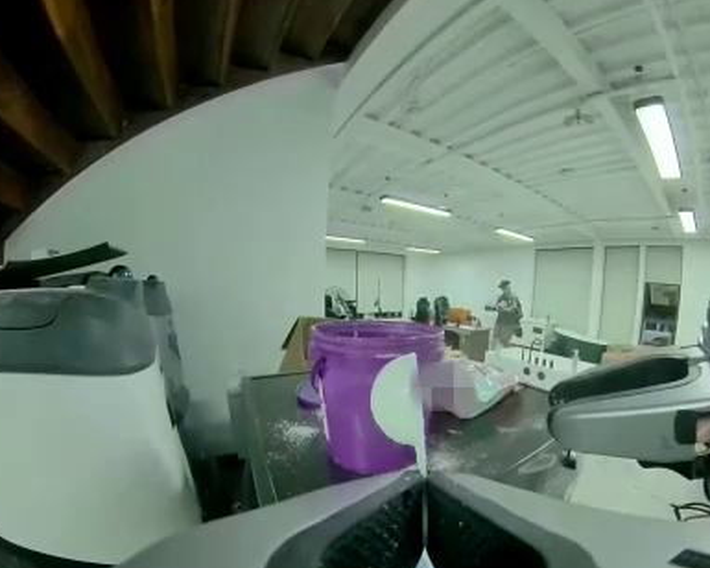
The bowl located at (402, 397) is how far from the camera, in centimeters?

Roughly 12.1 cm.

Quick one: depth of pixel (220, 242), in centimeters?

I'd estimate 149.3 cm.

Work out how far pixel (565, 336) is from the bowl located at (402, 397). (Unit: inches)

Around 225.2 in, point to point.

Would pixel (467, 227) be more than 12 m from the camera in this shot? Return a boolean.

False

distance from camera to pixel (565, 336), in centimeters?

423.4 cm or so.

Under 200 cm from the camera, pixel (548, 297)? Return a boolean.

False

